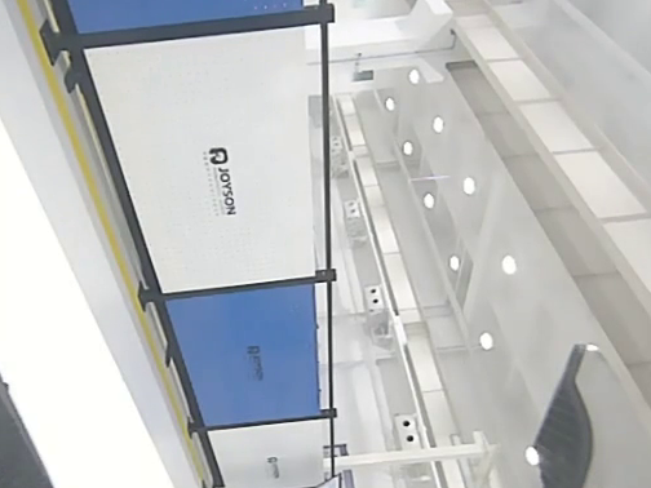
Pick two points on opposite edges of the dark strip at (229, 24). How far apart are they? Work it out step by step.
Real span ~ 85.1 cm
Endpoints: (58, 45), (333, 12)
Span in the image = sqrt((333 - 58)**2 + (45 - 12)**2) = 277 px
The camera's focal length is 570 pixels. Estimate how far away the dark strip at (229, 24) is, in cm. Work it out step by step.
Distance = focal length * real span / span in the image = 570 * 85.1 / 277 = 175.1 cm
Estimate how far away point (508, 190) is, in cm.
499.5
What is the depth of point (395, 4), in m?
6.14
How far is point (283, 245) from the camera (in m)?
2.28
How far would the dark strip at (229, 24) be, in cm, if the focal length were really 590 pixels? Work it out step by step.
Distance = focal length * real span / span in the image = 590 * 85.1 / 277 = 181.3 cm
